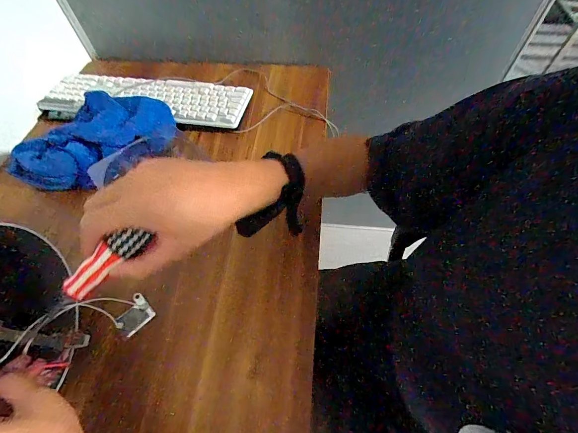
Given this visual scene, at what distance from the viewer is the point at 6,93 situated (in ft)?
2.67

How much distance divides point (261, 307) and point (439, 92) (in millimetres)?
606

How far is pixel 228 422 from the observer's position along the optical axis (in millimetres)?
334

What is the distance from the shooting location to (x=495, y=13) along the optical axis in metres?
0.53

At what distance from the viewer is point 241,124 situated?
1.905ft

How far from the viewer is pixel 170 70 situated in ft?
2.49

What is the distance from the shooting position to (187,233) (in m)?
0.26

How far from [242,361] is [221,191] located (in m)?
0.23

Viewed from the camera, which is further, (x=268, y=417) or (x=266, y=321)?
(x=266, y=321)

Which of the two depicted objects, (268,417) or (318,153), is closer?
(268,417)

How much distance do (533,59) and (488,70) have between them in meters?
0.10

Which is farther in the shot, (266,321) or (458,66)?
(458,66)

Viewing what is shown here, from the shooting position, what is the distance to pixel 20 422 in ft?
0.76

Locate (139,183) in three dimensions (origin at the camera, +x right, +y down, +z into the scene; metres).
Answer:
(-0.122, -0.027, 0.245)

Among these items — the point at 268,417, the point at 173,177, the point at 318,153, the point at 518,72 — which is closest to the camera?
the point at 173,177

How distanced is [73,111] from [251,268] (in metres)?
0.54

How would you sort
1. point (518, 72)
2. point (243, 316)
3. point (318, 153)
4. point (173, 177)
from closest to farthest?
1. point (173, 177)
2. point (243, 316)
3. point (318, 153)
4. point (518, 72)

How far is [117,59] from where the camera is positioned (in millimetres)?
766

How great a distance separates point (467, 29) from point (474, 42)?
64 millimetres

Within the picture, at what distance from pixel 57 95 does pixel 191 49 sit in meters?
0.30

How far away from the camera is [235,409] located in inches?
13.55

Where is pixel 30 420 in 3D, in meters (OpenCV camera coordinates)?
(-0.203, 0.160, 0.234)

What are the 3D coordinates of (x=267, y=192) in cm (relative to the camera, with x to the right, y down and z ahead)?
(-2.2, -2.4, 29.9)
